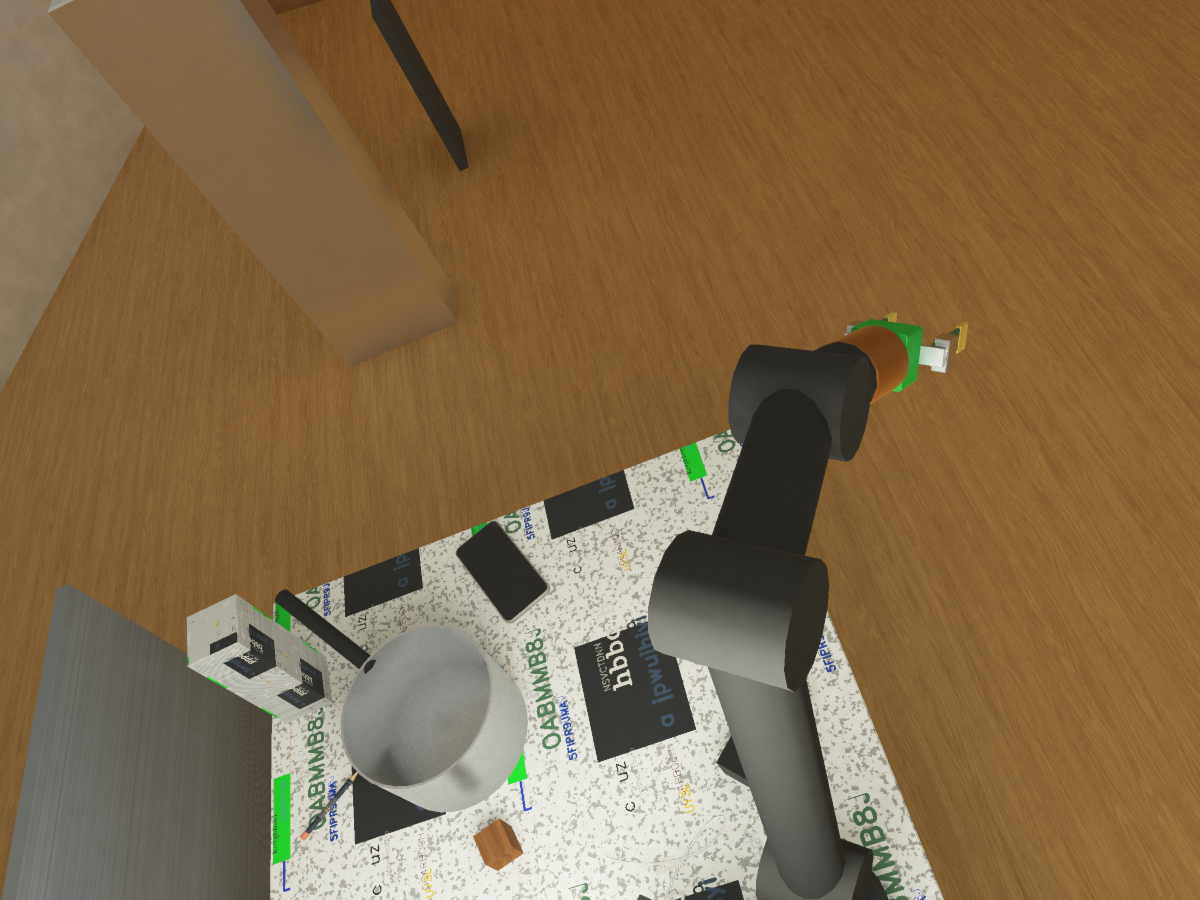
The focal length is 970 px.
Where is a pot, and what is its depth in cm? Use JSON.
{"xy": [426, 713], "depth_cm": 126.3}
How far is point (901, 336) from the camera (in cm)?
77.6
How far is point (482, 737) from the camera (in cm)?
110.2
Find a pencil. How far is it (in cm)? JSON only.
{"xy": [327, 807], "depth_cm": 123.0}
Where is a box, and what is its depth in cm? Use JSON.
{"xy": [257, 659], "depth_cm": 120.0}
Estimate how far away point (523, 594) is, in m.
1.310
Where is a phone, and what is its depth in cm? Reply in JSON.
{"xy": [502, 572], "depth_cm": 134.2}
